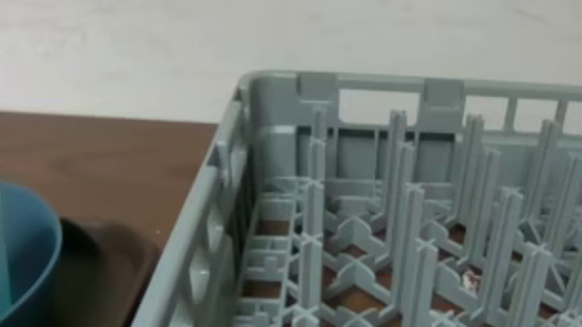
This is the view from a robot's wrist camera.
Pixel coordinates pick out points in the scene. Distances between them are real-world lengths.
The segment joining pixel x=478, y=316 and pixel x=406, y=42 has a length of 307 mm.
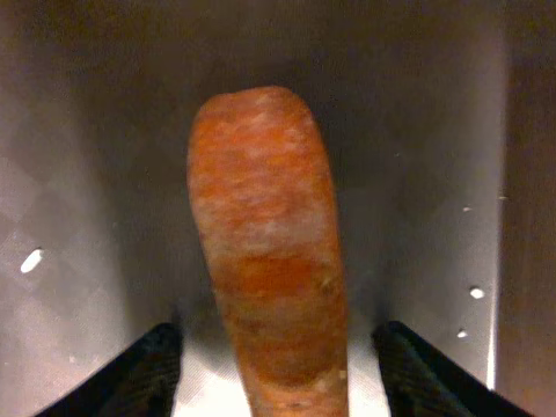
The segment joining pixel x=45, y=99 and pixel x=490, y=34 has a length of 101 mm.
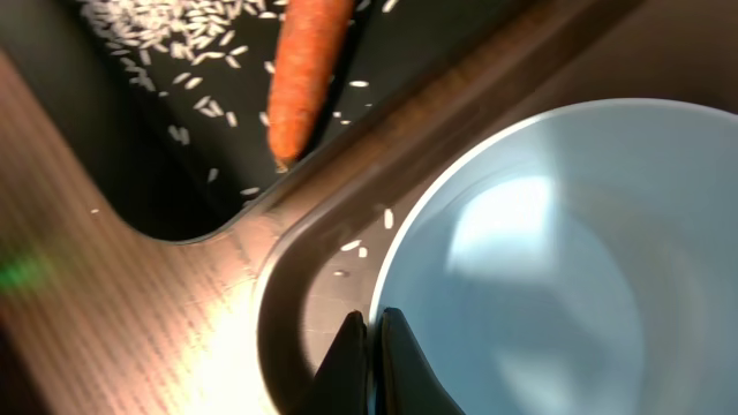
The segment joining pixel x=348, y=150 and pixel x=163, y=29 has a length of 92 mm.
